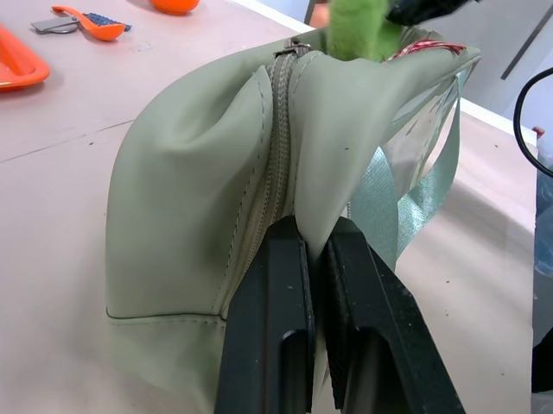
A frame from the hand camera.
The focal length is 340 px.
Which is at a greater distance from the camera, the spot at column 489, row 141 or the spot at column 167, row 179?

the spot at column 489, row 141

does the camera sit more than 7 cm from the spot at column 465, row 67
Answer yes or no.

yes

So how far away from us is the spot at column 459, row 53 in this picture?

12.7 cm

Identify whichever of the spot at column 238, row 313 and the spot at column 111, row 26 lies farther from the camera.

the spot at column 111, row 26

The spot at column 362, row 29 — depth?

13.3 cm

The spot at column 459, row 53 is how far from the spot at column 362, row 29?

3.7 cm

